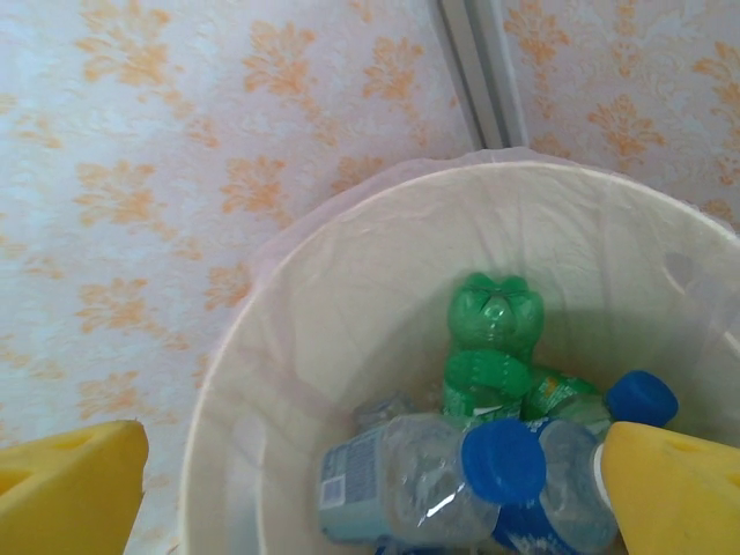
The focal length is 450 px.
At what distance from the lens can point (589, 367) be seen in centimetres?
35.1

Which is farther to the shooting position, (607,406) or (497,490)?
(607,406)

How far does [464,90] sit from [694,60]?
181mm

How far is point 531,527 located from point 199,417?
0.171 metres

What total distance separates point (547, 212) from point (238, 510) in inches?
9.05

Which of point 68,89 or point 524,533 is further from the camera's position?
point 68,89

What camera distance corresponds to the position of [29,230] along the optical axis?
0.945 feet

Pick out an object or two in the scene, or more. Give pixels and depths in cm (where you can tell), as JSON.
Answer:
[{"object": "green bottle", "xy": [495, 340], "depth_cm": 29.0}, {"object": "bin", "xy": [347, 301], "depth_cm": 30.5}, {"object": "clear blue-capped bottle", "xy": [405, 486]}]

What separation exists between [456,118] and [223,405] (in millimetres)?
318

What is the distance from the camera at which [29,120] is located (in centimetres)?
25.7

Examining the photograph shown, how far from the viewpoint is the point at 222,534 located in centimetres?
21.4

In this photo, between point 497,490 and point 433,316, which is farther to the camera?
point 433,316

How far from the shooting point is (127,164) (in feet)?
0.976

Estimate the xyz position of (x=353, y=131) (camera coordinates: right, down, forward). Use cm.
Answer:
(-1.8, -11.8, 37.3)

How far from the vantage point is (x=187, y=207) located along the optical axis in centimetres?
33.5

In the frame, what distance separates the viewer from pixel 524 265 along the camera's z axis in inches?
11.75

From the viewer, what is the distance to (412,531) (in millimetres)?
203

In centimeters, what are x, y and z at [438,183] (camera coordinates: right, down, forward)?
(3.6, -5.1, 25.7)
